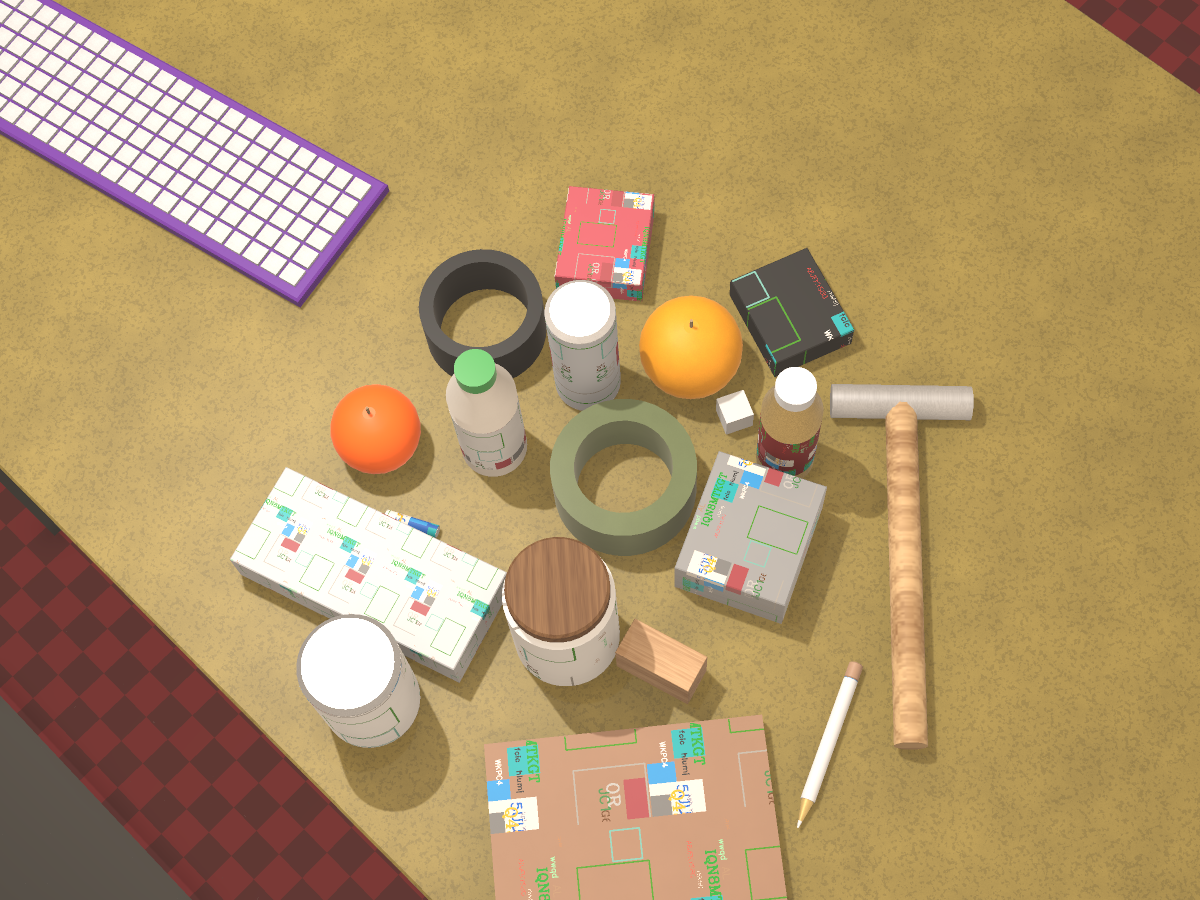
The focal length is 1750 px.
Judging from the image, how far is the surface at column 522, row 584 from the keyboard at pixel column 177, row 150, in meters?
About 0.54 meters
Let me know the depth of the surface at column 96, row 50. I need it in meters.
About 1.54 meters
closer one? the jar at pixel column 562, row 611 / the box at pixel column 606, row 240
The jar
I need the actual distance from the jar at pixel column 562, row 611 to the block at pixel column 734, row 412, not the on-screen one. I need it in meters.
About 0.26 meters
Quick one: depth of the surface at column 410, row 223, in meters?
About 1.48 meters
Between the surface at column 522, row 584 and the surface at column 861, row 78, which is further from where the shot was taken?
The surface at column 861, row 78
Report the depth value at the block at pixel column 734, row 412. I need it in meters.
About 1.38 meters
